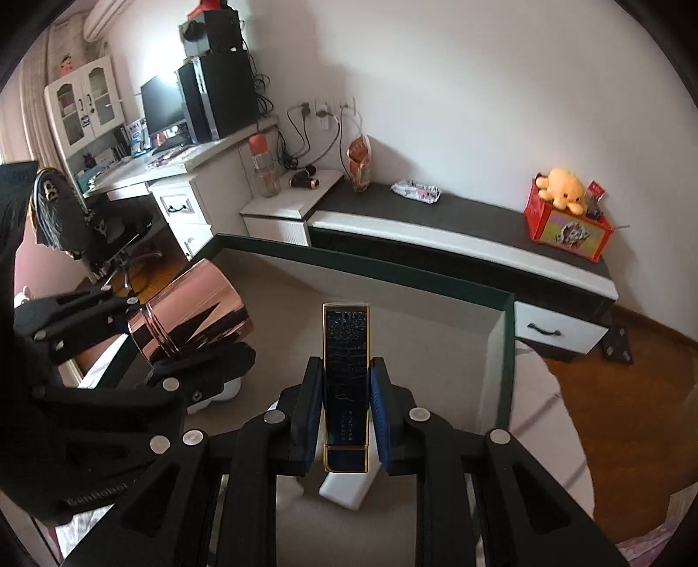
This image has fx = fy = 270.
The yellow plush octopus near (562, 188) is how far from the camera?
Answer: 59.4 centimetres
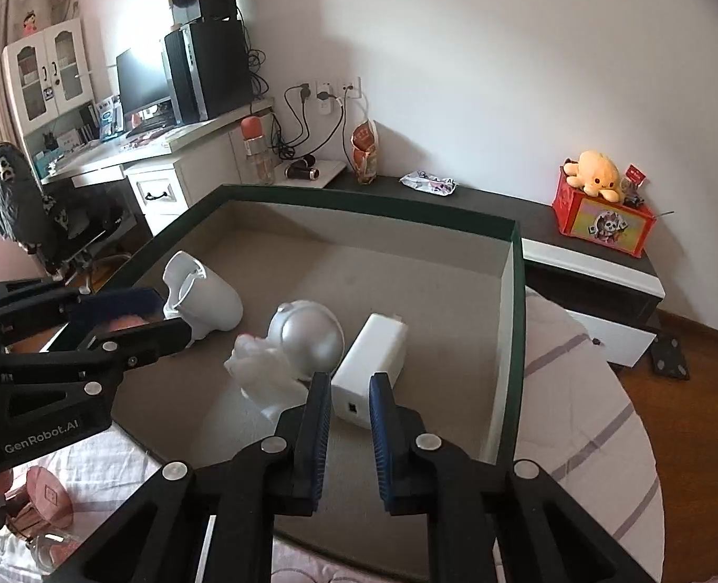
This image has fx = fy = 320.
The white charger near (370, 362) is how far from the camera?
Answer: 15.3 centimetres
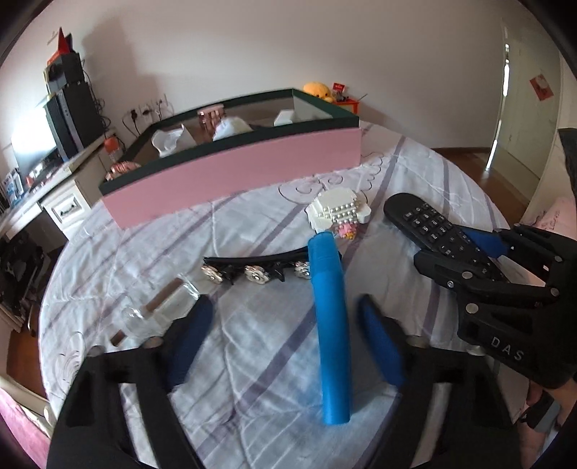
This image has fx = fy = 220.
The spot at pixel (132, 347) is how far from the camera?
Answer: 10.9 centimetres
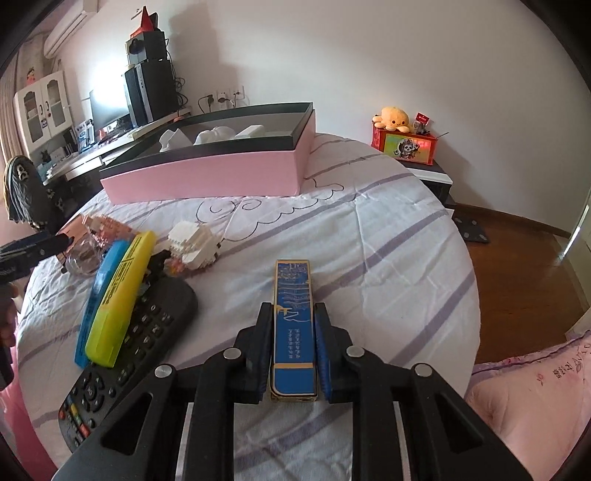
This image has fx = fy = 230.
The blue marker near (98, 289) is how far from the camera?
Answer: 11.5 centimetres
